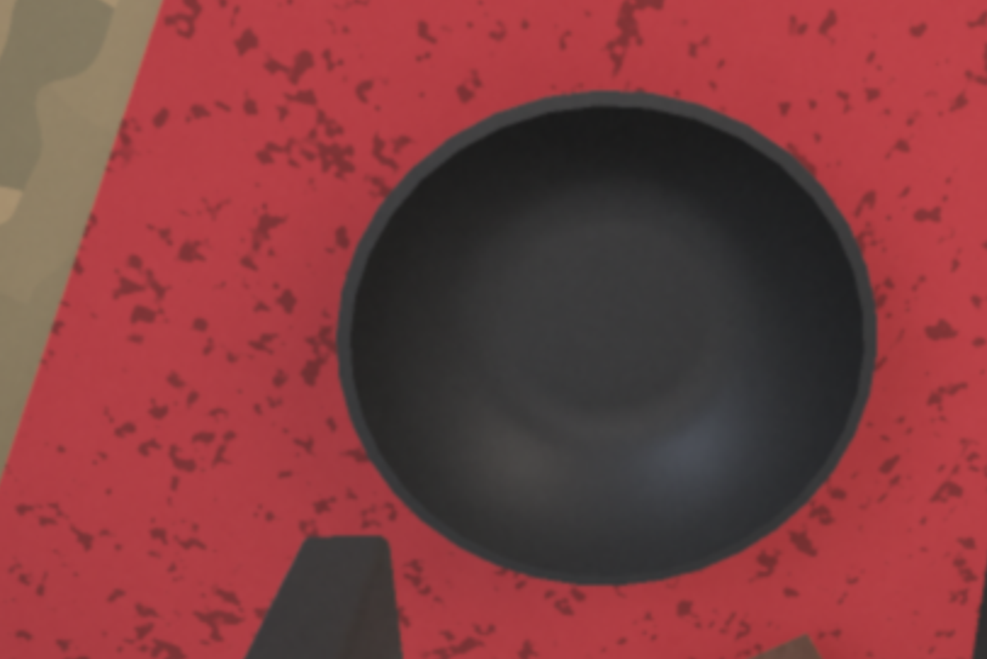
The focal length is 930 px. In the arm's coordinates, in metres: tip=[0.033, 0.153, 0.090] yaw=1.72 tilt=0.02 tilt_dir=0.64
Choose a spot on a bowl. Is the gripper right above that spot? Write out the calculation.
Bowl: at (606, 339)
Spot straight below the gripper: (636, 269)
Error right in the picture ≈ -0.008 m
Error up in the picture ≈ -0.018 m
Picture right, in the arm's axes = (cos(yaw), sin(yaw)) = (cos(1.72), sin(1.72)) = (-0.149, 0.989)
Picture up, in the arm's axes = (-sin(yaw), cos(yaw)) = (-0.989, -0.149)
Move = error right * picture right + error up * picture up = -0.008 * (-0.149, 0.989) + (-0.018) * (-0.989, -0.149) = (0.019, -0.005) m
New position = tip + move = (0.033, 0.153) + (0.019, -0.005) = (0.052, 0.148) m
Length of the move = sqrt(0.019^2 + (-0.005)^2) = 0.01965 m
Lined up (within 0.02 m)? 0.01965 < 0.02, so yes
